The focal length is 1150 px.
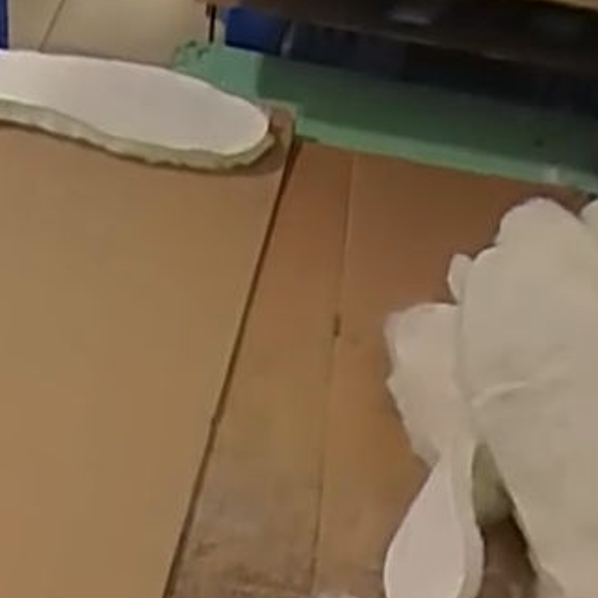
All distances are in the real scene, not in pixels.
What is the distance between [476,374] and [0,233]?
1.511 ft

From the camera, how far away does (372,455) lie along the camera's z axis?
0.712m

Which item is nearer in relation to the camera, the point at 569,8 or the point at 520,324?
the point at 520,324

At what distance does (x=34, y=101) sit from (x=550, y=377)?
1.467ft

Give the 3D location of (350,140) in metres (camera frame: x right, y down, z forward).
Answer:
(0.044, -0.136, 0.986)

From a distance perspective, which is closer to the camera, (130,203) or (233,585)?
(233,585)

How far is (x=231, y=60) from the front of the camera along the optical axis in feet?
3.329

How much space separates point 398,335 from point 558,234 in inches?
4.89

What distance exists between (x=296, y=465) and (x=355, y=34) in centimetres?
42.3

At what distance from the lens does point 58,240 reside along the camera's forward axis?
3.071 feet

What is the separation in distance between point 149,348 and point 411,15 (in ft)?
1.159

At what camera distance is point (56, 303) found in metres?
0.972

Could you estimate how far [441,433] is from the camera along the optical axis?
685mm

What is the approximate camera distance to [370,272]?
81.6cm

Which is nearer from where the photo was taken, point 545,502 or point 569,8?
point 545,502

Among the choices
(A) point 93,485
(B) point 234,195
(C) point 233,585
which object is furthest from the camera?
(A) point 93,485

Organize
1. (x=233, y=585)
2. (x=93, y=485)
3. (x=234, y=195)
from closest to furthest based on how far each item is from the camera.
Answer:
1. (x=233, y=585)
2. (x=234, y=195)
3. (x=93, y=485)

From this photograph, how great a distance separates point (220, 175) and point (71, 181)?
126 mm

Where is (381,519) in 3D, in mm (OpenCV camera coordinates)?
(47, 127, 657)

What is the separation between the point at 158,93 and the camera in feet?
2.885

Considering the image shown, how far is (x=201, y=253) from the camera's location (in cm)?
90.3

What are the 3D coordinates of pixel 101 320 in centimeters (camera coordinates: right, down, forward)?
(-16.4, 1.8, 97.3)

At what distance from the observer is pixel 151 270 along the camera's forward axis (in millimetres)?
930
